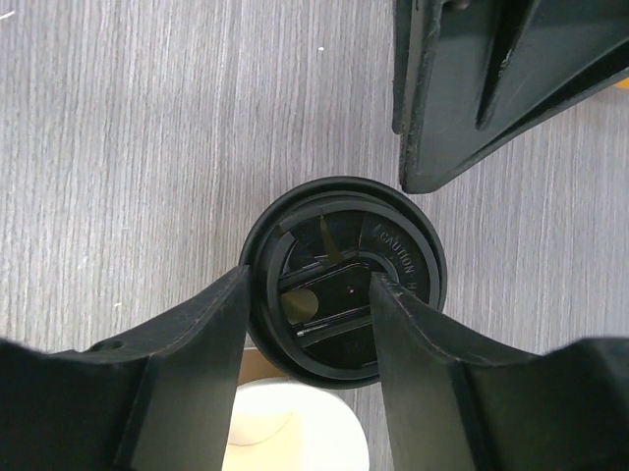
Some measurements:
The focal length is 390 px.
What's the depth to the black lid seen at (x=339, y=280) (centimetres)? About 15.1 centimetres
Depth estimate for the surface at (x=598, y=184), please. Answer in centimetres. About 33.1 centimetres
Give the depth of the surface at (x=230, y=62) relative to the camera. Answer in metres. About 0.243 metres
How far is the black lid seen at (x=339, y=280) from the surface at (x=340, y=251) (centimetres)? About 1.1 centimetres
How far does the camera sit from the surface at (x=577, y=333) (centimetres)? About 32.6 centimetres
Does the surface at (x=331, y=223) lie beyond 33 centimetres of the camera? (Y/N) N
